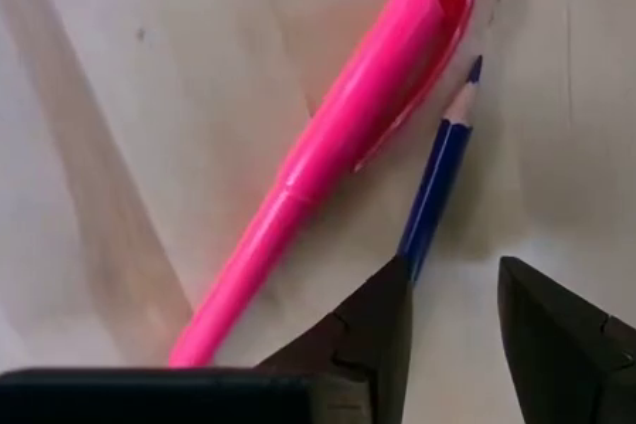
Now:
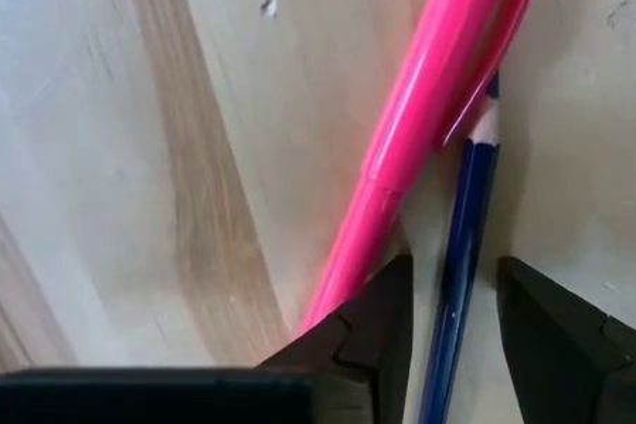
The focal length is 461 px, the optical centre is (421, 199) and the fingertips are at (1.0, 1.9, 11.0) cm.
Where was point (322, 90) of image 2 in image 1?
[200, 101]
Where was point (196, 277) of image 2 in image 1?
[109, 296]
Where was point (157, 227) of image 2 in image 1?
[65, 254]
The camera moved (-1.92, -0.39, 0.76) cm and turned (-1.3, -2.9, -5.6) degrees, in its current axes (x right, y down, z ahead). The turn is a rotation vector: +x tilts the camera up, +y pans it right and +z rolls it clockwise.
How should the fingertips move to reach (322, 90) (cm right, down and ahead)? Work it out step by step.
Match in image 1: (200, 101)
Lens distortion: small
Without the rotation = (200, 101) rotated by (1.3, 2.9, 5.6) degrees = (238, 73)
Shift in x = 238 − 322 = -84 px
Pixels from centre = 238 − 421 = -183 px
Depth = (focal length × move right − pixels from centre × move ahead) ÷ shift = (461 × (-1.92) − (-183) × 0.76) ÷ (-84) = (-885.12 − (-139.08)) ÷ (-84) = -746.04 ÷ (-84) = 8.9 cm
Right of the camera = (x − centre x) × depth ÷ focal length = (322 − 421) × 8.9 ÷ 461 = -1.9 cm
Down from the camera = (y − centre y) × depth ÷ focal length = (90 − 199) × 8.9 ÷ 461 = -2.1 cm
From the fingertips = (right, down, depth) − fingertips = (-1.9, -2.1, 8.9) − (1.0, 1.9, 11.0) = (-2.9, -4.0, -2.1) cm
Between the fingers? no
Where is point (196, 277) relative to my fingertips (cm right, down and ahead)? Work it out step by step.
Match in image 1: (109, 296)
Lens distortion: small
Without the rotation = (109, 296) rotated by (1.3, 2.9, 5.6) degrees = (136, 254)
Shift in x = 136 − 196 = -60 px
Pixels from centre = 136 − 421 = -285 px
Depth = (focal length × move right − pixels from centre × move ahead) ÷ shift = (461 × (-1.92) − (-285) × 0.76) ÷ (-60) = (-885.12 − (-216.6)) ÷ (-60) = -668.52 ÷ (-60) = 11.1 cm
Right of the camera = (x − centre x) × depth ÷ focal length = (196 − 421) × 11.1 ÷ 461 = -5.4 cm
Down from the camera = (y − centre y) × depth ÷ focal length = (277 − 199) × 11.1 ÷ 461 = 1.9 cm
From the fingertips = (right, down, depth) − fingertips = (-5.4, 1.9, 11.1) − (1.0, 1.9, 11.0) = (-6.4, 0.0, 0.1) cm
Between the fingers? no
